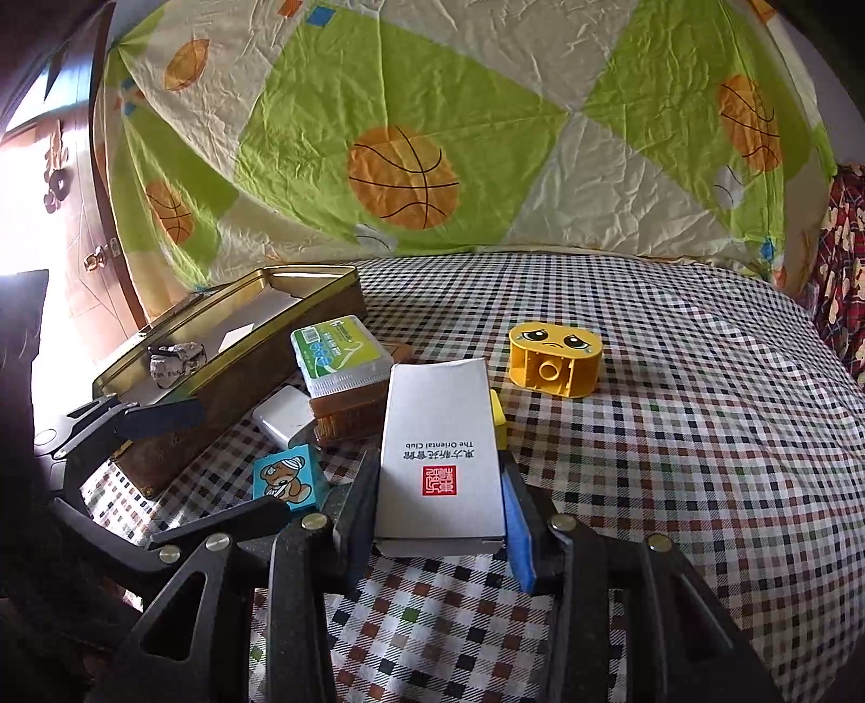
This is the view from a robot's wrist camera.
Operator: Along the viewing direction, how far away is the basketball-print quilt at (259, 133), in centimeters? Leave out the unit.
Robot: 36.2
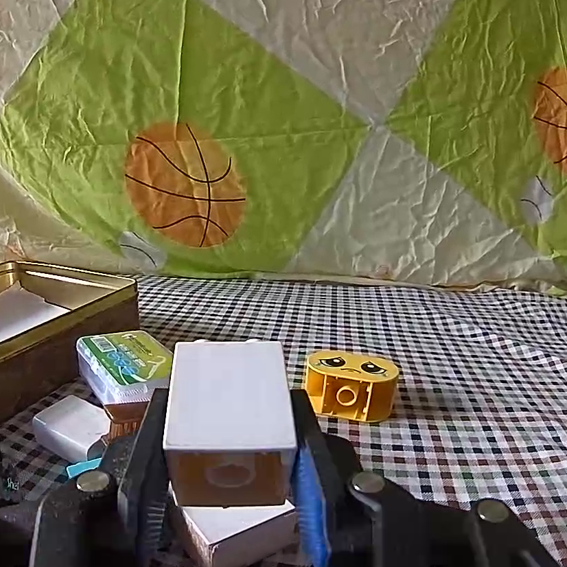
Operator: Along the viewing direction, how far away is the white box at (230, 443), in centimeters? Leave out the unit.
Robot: 9.2
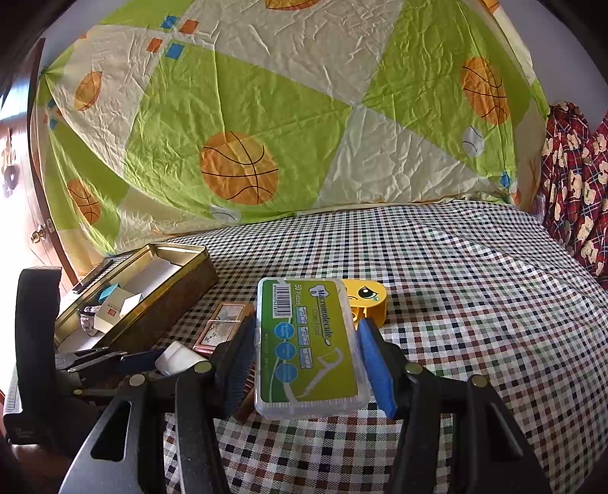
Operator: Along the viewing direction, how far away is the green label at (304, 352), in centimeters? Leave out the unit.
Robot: 10.0
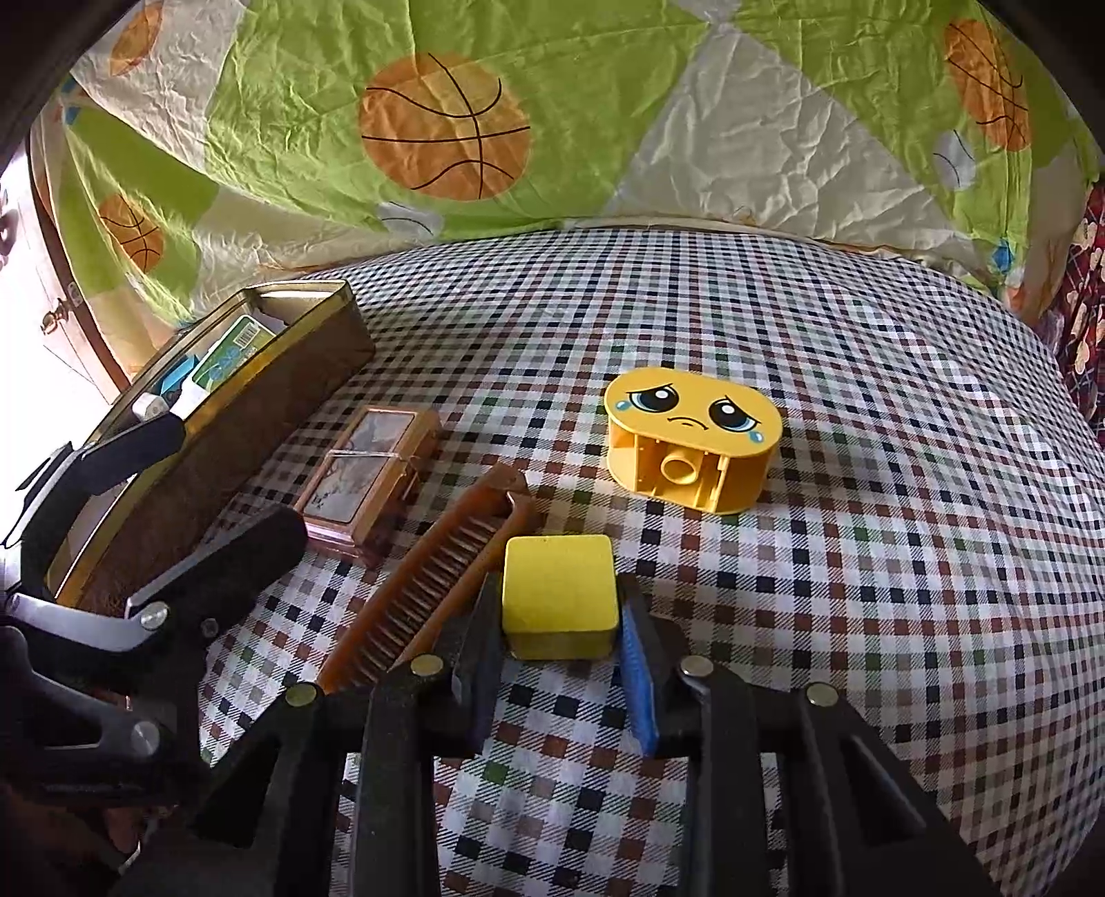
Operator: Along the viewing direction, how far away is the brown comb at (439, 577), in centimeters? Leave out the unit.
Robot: 12.6
